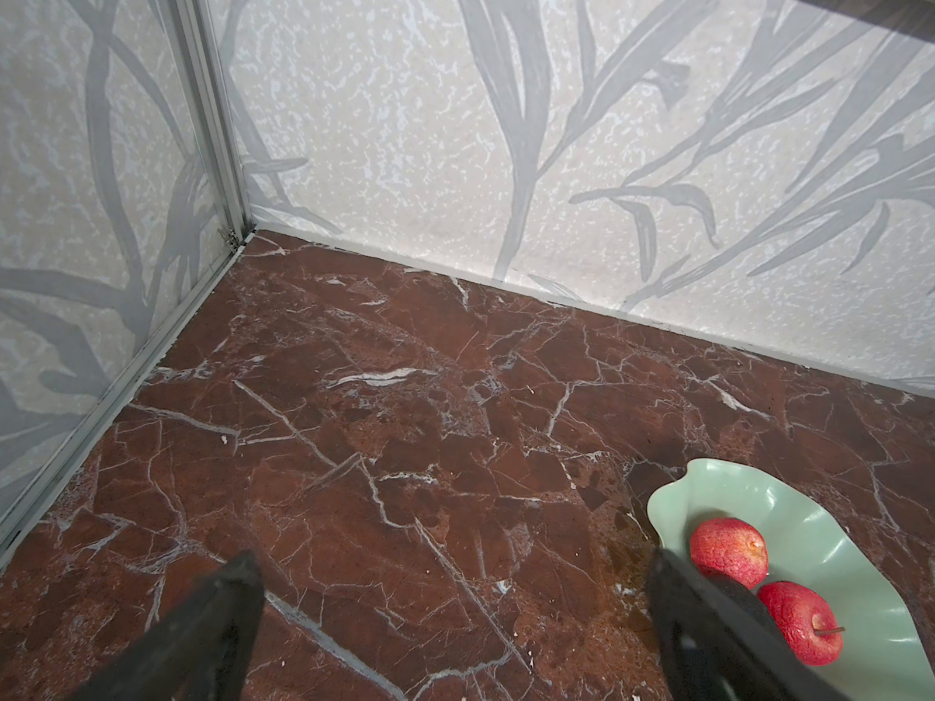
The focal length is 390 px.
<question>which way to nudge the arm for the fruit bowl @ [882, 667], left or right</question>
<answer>It's right for the fruit bowl @ [882, 667].</answer>
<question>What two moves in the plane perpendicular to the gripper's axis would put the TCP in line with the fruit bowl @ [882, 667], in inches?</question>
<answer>Move 13.6 in to the right and 10.5 in down.</answer>
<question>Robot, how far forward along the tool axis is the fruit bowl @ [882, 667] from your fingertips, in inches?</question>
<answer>Approx. 4.2 in.</answer>
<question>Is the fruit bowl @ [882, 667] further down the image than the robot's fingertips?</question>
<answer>Yes.</answer>
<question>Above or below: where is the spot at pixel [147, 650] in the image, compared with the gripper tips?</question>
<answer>The spot at pixel [147, 650] appears below the gripper tips in the image.</answer>
